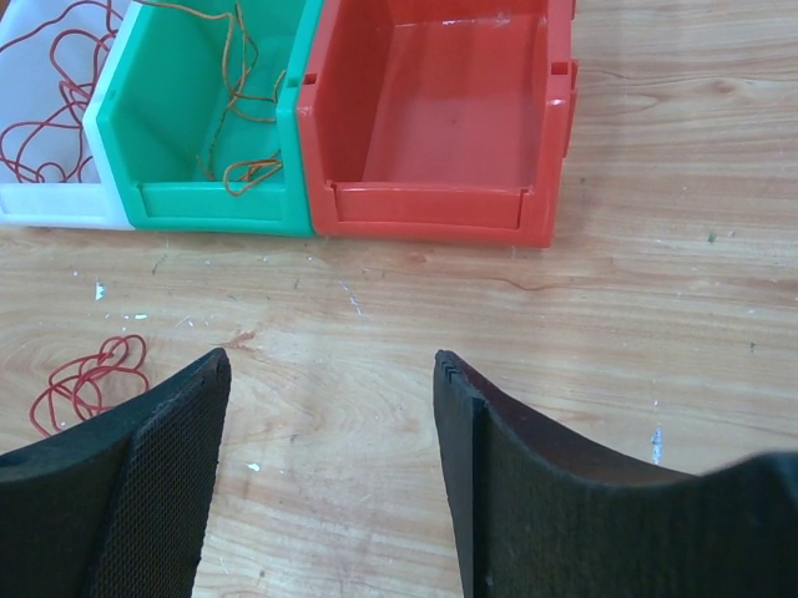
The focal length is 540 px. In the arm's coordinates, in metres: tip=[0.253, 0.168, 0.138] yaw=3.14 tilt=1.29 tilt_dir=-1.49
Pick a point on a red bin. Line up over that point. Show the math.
Red bin: at (438, 102)
Spot straight below the gripper: (419, 436)
Error right in the image: about 0.024 m
Error up in the image: about 0.198 m
Image right, in the arm's axes = (cos(yaw), sin(yaw)) = (cos(3.14), sin(3.14)) = (-1.000, 0.002)
Image up, in the arm's axes = (-sin(yaw), cos(yaw)) = (-0.002, -1.000)
Move = error right * image right + error up * image up = 0.024 * (-1.000, 0.002) + 0.198 * (-0.002, -1.000) = (-0.024, -0.198) m
Goal = tip + move = (0.253, 0.168) + (-0.024, -0.198) = (0.229, -0.030) m
Distance to move = sqrt((-0.024)^2 + (-0.198)^2) = 0.199 m
Lined up to begin with (within 0.02 m)? 0.199 >= 0.02, so no
